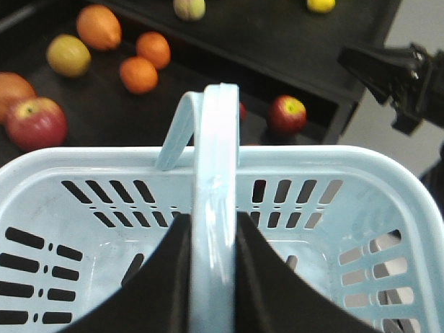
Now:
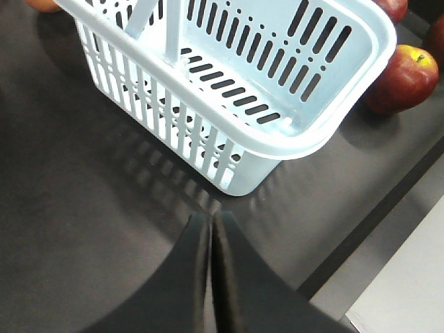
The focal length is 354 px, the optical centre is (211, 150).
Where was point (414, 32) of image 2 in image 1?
[259, 115]
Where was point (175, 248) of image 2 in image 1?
on the gripper
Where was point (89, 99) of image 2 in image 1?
hidden
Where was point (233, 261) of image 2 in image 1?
on the gripper
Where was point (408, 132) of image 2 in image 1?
hidden
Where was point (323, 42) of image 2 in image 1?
hidden
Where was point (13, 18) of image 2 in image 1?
out of view
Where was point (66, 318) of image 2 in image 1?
out of view
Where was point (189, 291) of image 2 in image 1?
on the gripper
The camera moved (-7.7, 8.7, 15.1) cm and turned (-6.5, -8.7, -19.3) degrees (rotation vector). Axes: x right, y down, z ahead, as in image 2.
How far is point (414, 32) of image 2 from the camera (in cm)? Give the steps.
Same point in image 1: (259, 115)
Lens distortion: small
With the camera's turn undone = (259, 115) rotated by (6.5, 8.7, 19.3) degrees = (332, 101)
Disparity in x = 332 − 414 = -82 px
Pixels from centre = 332 − 211 = 121 px
Depth = (focal length × move right − pixels from centre × move ahead) ÷ disparity = (354 × (-7.7) − 121 × 15.1) ÷ (-82) = (-2725.8 − 1827.1) ÷ (-82) = -4552.9 ÷ (-82) = 55.5 cm
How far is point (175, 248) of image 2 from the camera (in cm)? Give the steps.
Same point in image 1: it moves with the camera, so can't triangulate
Estimated depth ≈ 9.1 cm
